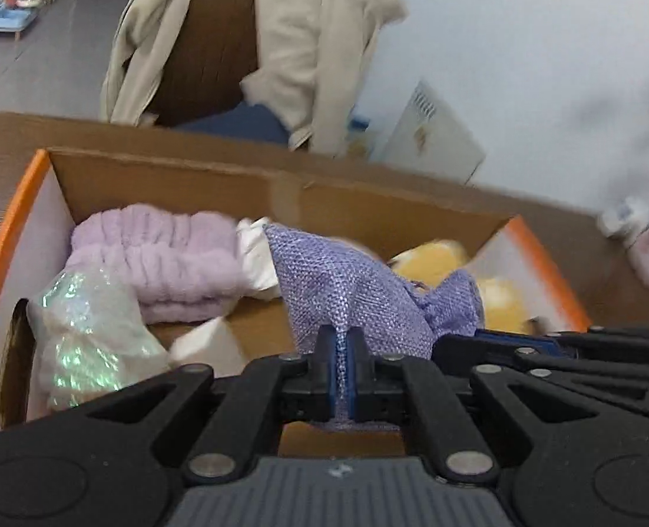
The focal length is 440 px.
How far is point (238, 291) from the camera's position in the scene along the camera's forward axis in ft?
0.744

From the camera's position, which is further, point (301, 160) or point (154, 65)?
point (154, 65)

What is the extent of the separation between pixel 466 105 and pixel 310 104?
483 millimetres

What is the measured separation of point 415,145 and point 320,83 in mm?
532

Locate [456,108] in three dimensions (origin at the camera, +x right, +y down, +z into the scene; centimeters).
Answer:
(35.3, -41.3, 109.4)

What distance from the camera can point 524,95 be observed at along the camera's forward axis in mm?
865

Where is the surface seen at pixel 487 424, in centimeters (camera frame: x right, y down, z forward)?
(3.2, 3.3, 8.0)

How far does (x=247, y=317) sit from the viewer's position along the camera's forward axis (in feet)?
0.817

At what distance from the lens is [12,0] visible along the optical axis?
5.319 feet

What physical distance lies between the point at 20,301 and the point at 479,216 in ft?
0.935

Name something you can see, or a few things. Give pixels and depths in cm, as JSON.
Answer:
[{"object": "lilac woven pouch", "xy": [345, 289], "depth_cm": 15.2}, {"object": "pale purple towel", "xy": [162, 260], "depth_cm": 21.0}]

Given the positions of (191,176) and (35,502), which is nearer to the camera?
(35,502)

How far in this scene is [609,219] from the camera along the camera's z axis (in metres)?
0.541

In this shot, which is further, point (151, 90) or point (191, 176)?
point (151, 90)

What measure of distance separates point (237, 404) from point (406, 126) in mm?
1311

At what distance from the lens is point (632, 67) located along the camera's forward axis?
597mm

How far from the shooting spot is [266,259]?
0.787 feet

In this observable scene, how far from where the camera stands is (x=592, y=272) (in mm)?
451
